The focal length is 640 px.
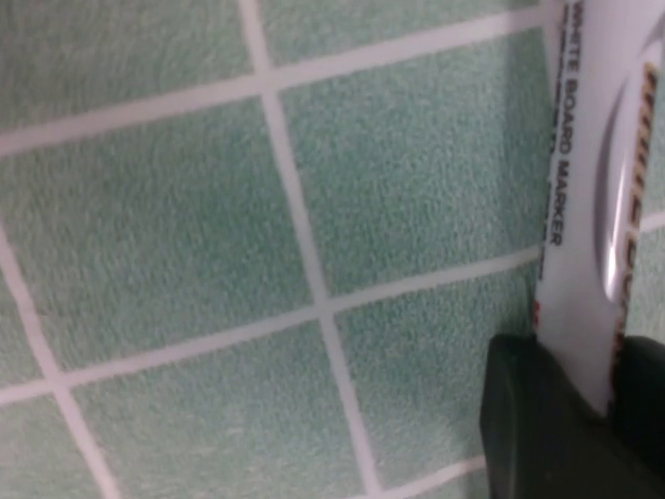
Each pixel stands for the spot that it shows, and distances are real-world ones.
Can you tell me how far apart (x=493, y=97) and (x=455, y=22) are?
13 mm

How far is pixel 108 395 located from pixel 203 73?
5.3 cm

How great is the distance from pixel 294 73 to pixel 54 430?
68mm

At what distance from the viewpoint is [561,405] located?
0.087 meters

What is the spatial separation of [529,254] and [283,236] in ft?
0.136

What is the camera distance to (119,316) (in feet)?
0.330

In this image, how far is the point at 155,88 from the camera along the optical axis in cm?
9.3

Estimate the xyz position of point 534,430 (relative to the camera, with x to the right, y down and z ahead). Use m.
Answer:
(0.025, 0.023, 0.082)

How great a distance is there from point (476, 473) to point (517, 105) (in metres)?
0.066

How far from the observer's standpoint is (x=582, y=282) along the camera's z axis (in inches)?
3.95

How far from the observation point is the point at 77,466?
0.106 meters

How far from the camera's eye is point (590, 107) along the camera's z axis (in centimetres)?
9.4

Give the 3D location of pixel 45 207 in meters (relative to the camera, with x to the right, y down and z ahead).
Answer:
(-0.042, -0.006, 0.095)

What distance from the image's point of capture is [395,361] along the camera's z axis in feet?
0.360

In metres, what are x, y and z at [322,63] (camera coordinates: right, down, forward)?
(-0.001, -0.027, 0.095)

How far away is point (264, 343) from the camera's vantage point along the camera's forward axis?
0.105 meters

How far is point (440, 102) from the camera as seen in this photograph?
0.099 metres

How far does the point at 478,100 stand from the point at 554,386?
4.4cm
